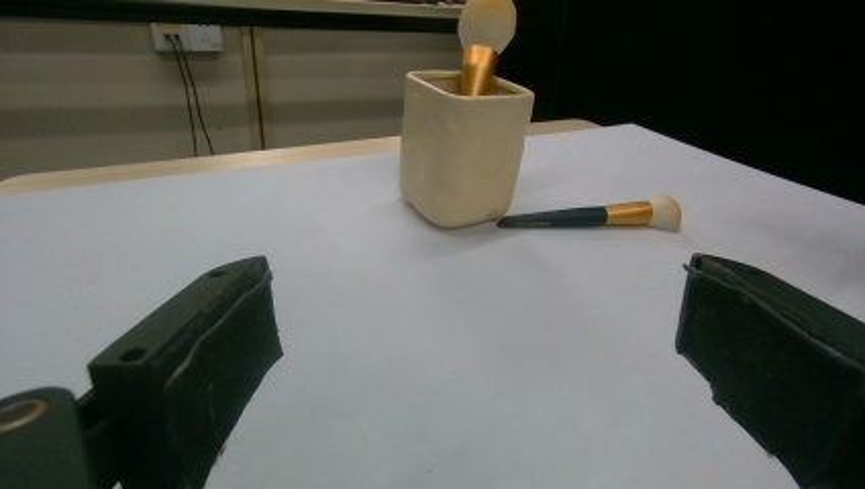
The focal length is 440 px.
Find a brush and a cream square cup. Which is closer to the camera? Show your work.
Brush: pixel (655, 212), depth ≈ 39.6 cm
Cream square cup: pixel (464, 131), depth ≈ 31.2 cm
Depths: 31.2 < 39.6
Closer to the camera: cream square cup
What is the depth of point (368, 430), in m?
0.200
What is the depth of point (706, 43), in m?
1.045
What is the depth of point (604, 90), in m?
1.342
